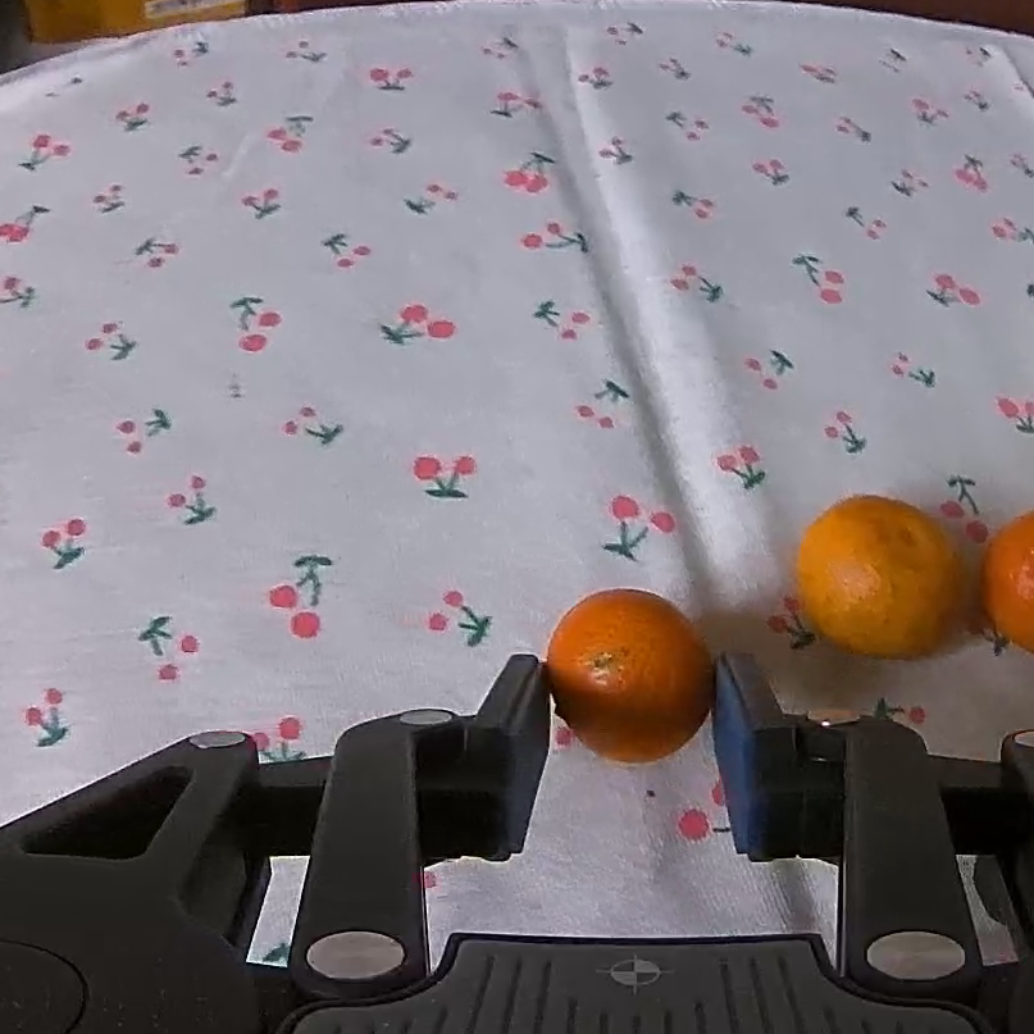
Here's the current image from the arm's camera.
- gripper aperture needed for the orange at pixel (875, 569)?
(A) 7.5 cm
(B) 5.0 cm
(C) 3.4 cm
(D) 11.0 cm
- C
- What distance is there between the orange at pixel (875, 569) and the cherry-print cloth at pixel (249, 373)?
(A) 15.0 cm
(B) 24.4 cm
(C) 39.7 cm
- A
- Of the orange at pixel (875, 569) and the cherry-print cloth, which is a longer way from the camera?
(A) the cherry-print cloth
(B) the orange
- A
